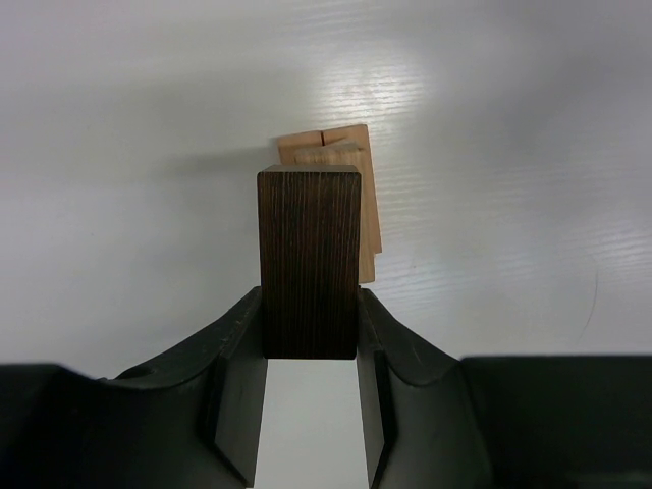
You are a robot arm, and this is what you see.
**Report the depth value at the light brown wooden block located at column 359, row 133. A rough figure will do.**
22 cm

